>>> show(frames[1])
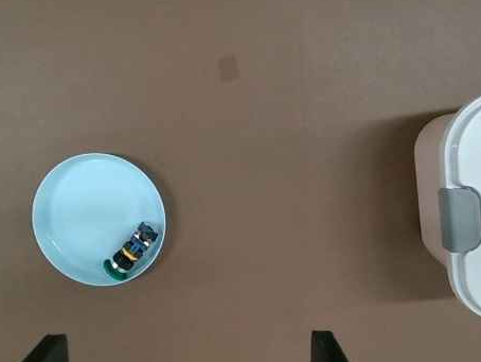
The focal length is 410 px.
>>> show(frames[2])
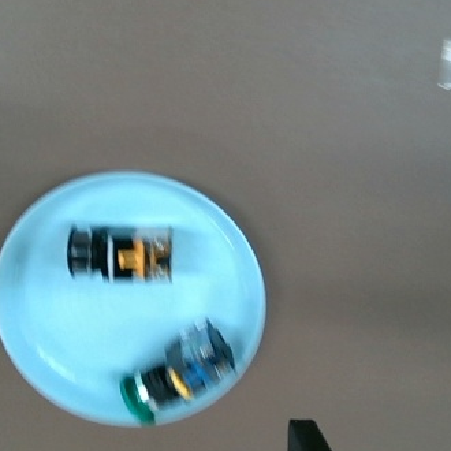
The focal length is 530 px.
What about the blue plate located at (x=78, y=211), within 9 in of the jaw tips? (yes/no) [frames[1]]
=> No.
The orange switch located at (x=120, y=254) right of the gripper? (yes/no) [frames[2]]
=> No.
